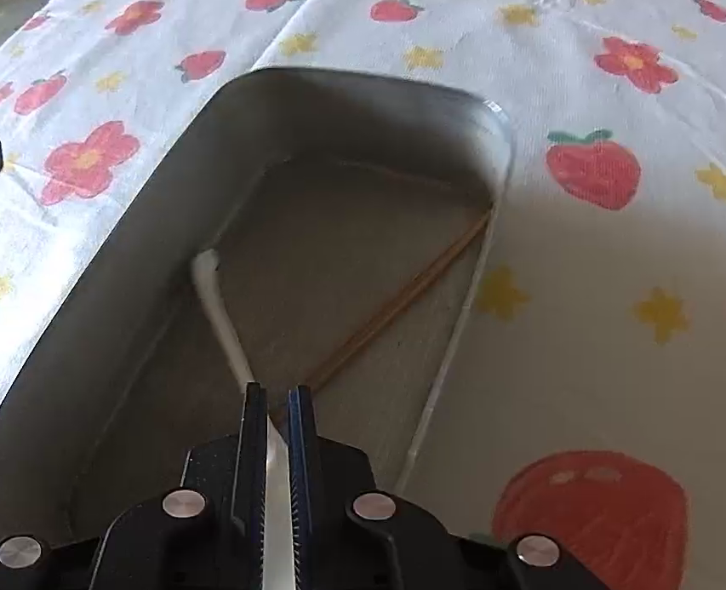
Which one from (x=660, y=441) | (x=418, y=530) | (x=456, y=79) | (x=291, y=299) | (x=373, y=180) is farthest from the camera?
(x=456, y=79)

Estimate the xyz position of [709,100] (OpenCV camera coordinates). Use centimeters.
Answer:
(21.5, -11.1, 25.0)

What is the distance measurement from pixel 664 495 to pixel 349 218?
170mm

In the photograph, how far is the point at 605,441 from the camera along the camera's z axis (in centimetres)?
16.7

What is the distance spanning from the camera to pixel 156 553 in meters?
0.065

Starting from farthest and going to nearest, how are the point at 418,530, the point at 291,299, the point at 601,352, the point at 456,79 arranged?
the point at 456,79 > the point at 291,299 > the point at 601,352 > the point at 418,530

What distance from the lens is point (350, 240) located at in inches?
8.62

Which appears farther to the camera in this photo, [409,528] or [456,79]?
[456,79]

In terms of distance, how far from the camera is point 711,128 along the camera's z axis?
0.238 meters

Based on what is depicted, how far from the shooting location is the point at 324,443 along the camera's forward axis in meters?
0.100

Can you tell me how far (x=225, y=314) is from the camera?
20.6 centimetres

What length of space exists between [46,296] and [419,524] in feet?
0.723

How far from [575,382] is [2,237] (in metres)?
0.298

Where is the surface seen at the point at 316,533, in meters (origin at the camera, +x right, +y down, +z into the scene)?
(-0.006, 0.038, 0.077)

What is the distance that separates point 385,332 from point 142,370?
3.81 inches

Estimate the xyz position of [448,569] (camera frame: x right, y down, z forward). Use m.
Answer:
(0.014, 0.039, 0.068)

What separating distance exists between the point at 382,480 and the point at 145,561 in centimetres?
11.5

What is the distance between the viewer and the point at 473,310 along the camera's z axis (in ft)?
0.652

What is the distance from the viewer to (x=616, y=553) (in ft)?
0.481

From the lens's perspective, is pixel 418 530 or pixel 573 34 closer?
pixel 418 530

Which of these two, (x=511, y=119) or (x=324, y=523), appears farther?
(x=511, y=119)

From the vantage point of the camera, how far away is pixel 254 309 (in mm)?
207

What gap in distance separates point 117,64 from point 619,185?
1.112ft
